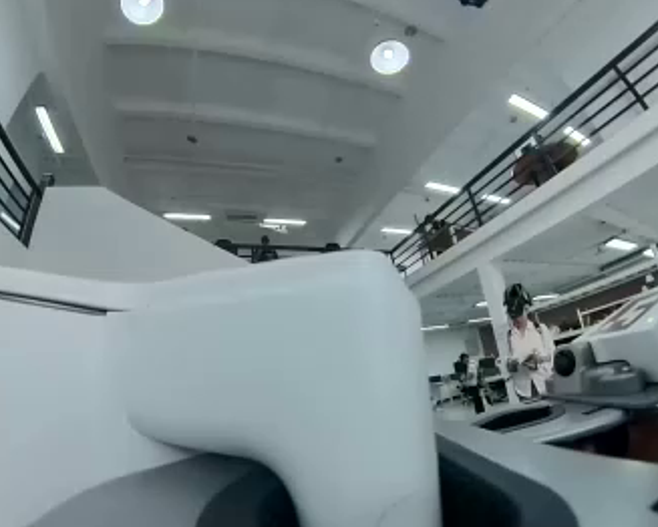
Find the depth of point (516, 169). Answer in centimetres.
333.6 cm
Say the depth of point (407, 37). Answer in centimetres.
342.8 cm
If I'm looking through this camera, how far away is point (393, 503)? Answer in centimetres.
6.3 cm
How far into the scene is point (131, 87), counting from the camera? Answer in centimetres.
381.5 cm
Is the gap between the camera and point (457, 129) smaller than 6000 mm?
yes
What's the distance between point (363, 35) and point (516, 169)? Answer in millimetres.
2652 mm
